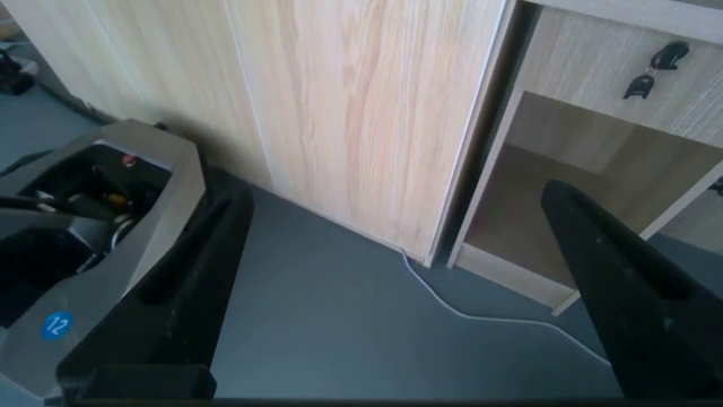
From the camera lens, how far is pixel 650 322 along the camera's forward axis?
0.078m

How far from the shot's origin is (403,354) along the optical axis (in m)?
0.859

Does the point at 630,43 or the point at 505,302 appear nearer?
the point at 630,43

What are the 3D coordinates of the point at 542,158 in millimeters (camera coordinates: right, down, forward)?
(518, -142, 1042)

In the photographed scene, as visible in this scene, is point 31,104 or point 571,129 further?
point 31,104

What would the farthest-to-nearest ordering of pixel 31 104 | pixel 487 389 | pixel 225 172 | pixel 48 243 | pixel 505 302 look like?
pixel 31 104 > pixel 225 172 > pixel 505 302 > pixel 487 389 > pixel 48 243

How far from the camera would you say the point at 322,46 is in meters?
0.591

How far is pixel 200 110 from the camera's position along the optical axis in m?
0.909

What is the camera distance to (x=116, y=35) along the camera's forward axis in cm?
84.7

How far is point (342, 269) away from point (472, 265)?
1.104 ft

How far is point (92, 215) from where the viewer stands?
2.553 ft

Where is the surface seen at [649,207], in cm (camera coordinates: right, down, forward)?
(50.3, -0.3, 63.6)

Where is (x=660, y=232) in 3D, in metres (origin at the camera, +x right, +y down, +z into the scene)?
(0.879, 0.068, 1.068)

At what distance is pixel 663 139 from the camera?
662mm

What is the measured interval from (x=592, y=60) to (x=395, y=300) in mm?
671

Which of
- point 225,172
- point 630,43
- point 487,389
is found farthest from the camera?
point 225,172

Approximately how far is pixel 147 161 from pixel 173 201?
0.154m

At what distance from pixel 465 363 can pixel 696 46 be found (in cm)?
71.4

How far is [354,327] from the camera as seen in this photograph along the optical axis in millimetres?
893

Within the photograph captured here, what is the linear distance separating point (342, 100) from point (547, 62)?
1.065ft

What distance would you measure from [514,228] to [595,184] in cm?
24.6

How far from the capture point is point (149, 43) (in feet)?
2.664

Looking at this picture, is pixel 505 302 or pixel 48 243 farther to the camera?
pixel 505 302
